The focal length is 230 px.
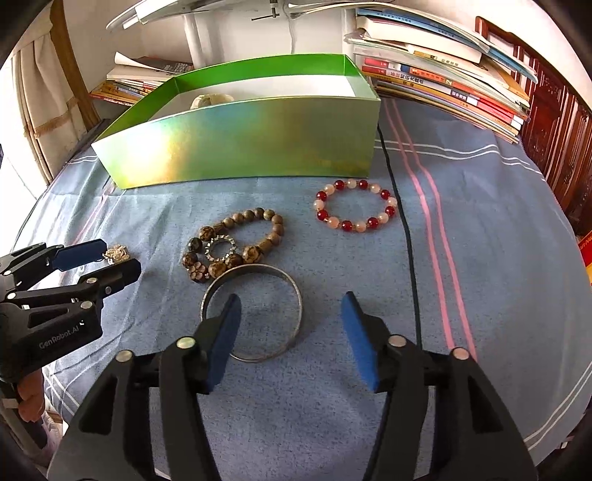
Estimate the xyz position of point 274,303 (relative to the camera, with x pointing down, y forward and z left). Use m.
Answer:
(0.038, 0.131, 0.011)

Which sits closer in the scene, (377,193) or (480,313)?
(480,313)

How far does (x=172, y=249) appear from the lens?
0.160 meters

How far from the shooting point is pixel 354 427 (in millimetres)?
84

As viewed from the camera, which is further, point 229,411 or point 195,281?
point 195,281

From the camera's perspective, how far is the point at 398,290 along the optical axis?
0.422 feet

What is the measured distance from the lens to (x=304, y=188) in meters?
0.184

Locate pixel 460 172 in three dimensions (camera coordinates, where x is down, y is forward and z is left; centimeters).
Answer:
(-6.9, 17.8, -17.1)

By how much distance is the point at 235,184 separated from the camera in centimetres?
19.4

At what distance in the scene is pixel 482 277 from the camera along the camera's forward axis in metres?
0.123

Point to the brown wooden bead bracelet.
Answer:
[237, 242]

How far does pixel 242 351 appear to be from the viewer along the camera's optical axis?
0.378 feet

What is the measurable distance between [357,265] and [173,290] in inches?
4.94

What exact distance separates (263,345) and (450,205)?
0.180 meters

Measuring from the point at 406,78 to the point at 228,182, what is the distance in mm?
323

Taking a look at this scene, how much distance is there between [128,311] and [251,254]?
106mm

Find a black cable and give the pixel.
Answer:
(407, 229)

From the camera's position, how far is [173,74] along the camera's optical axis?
0.360m

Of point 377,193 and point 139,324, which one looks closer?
point 139,324

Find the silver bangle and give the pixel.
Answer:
(252, 313)
